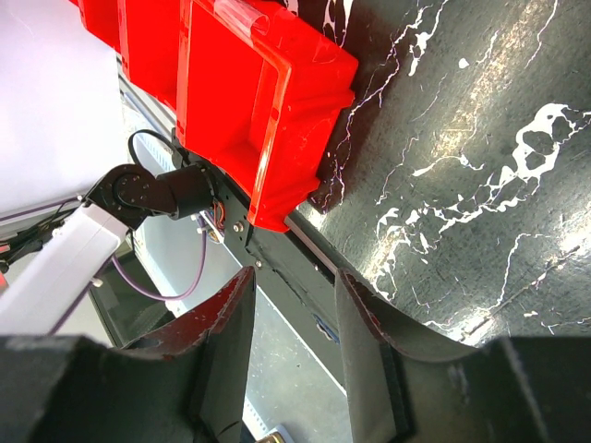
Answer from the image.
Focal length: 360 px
Prompt: The spot at pixel (126, 231) vs the spot at pixel (78, 25), which is nearer the lens?
Response: The spot at pixel (126, 231), it seems.

Prompt: Could you estimate how far the spot at pixel (391, 274) is from the camera?
Response: Looks like 31.3cm.

Prompt: Compare the depth of the spot at pixel (317, 350) and the spot at pixel (295, 191). Which is farther?
Response: The more distant is the spot at pixel (317, 350).

Prompt: distance camera the spot at pixel (223, 279)
Response: Around 59.4cm.

Prompt: How far back from the lens is the spot at pixel (114, 91)?
Response: Its depth is about 65.1cm.

